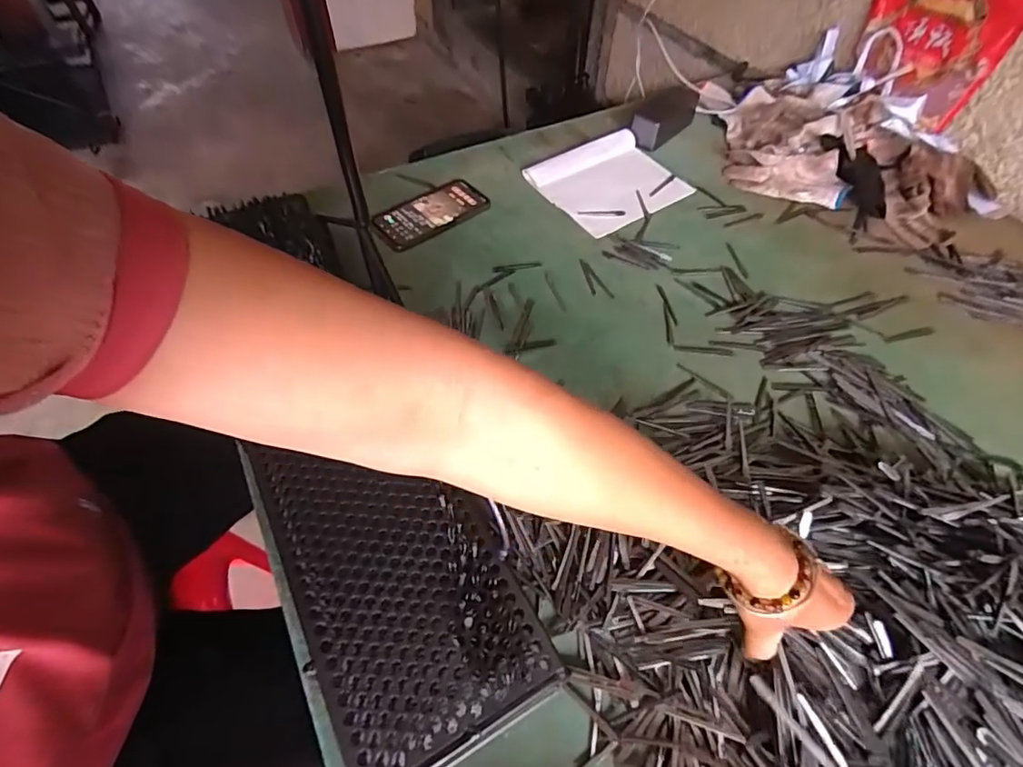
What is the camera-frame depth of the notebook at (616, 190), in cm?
77.1
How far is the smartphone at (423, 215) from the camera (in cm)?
71.7
